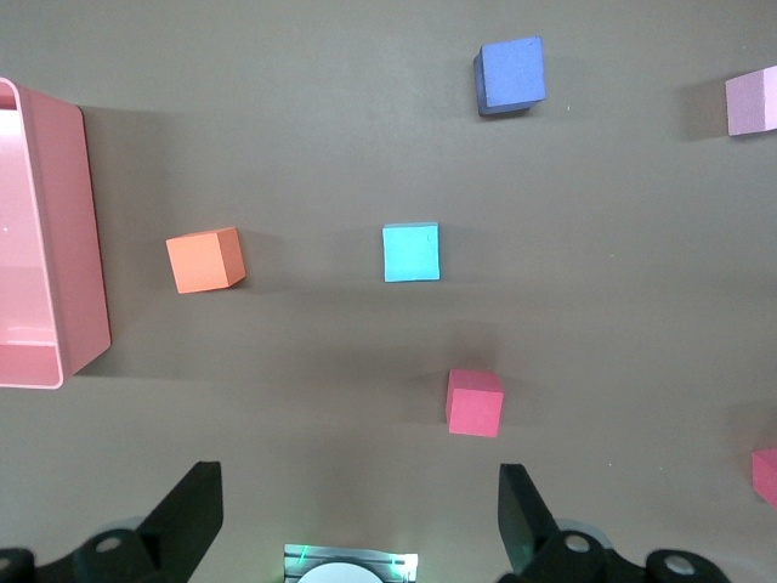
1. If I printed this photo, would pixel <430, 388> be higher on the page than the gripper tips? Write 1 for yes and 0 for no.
1.
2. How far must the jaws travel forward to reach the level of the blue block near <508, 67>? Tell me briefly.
Close to 0.323 m.
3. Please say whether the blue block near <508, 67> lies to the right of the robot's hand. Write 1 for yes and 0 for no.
1
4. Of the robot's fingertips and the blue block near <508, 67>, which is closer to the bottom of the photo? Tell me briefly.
The robot's fingertips are closer to the bottom edge than the blue block near <508, 67>.
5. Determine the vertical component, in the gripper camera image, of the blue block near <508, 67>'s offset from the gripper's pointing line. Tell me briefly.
Offset is 0.262 m up.
